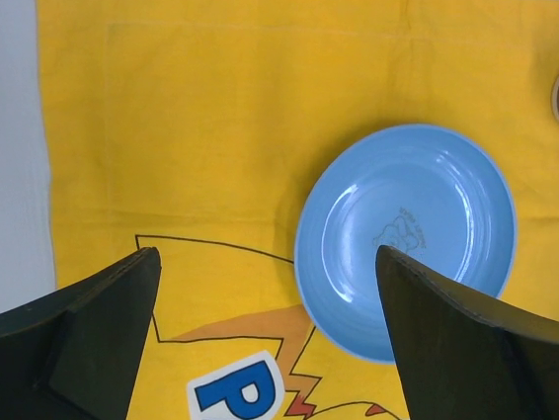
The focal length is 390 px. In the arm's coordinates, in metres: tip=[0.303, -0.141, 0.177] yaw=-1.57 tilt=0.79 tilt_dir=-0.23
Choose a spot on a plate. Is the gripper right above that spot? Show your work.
Plate: pixel (415, 189)
Going straight down, the gripper lands at: (224, 211)
Gap right in the picture ≈ 0.163 m
Gap up in the picture ≈ 0.015 m
Picture right, in the arm's axes = (cos(yaw), sin(yaw)) = (cos(-1.57), sin(-1.57)) = (0.001, -1.000)
Picture up, in the arm's axes = (-sin(yaw), cos(yaw)) = (1.000, 0.001)
Move = gap right · picture right + gap up · picture up = 0.163 · (0.001, -1.000) + 0.015 · (1.000, 0.001) = (0.015, -0.163) m
Goal = tip + move = (0.303, -0.141) + (0.015, -0.163) = (0.318, -0.304) m
Distance to move = √(0.015² + (-0.163)²) = 0.164 m
Lined up (within 0.02 m)? 0.164 ≥ 0.02, so no
